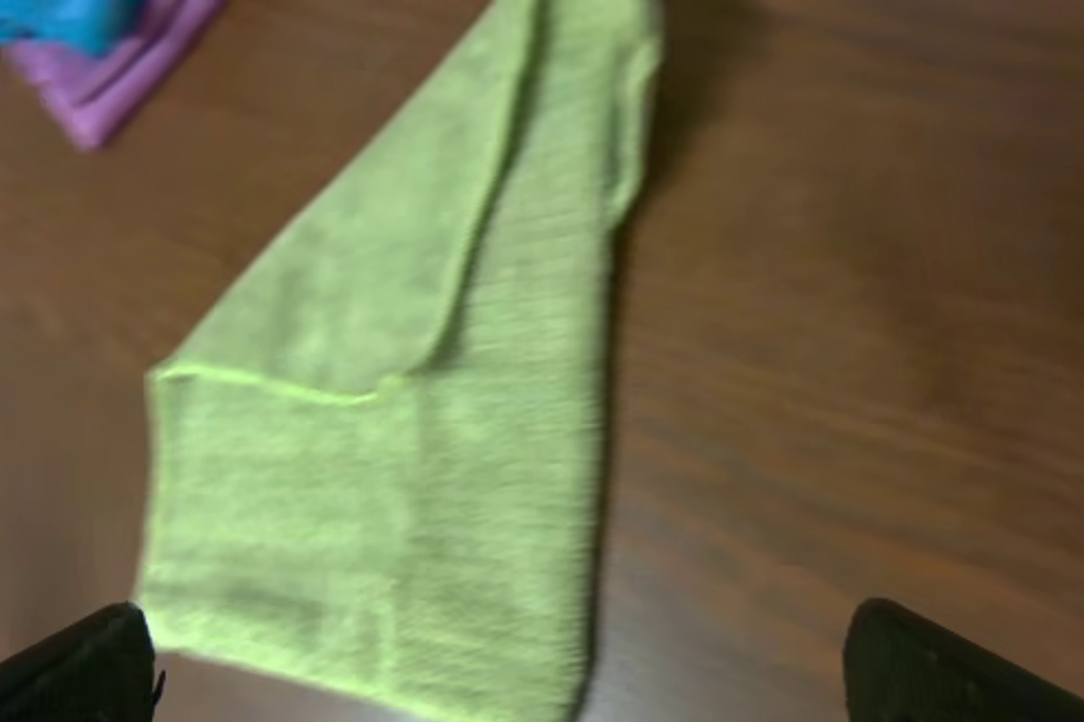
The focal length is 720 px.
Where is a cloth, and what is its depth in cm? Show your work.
Pixel: (376, 394)
Edges: (349, 692), (418, 94)
Size in pixels = √((418 - 349)² + (692 - 94)²) = 602 px
True size ≈ 24.5 cm
Distance from the camera = focal length · true size / size in pixels = 720 · 24.5 / 602 = 29.3 cm
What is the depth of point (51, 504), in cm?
38.1
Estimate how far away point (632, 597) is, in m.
0.243
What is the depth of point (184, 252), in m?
0.363
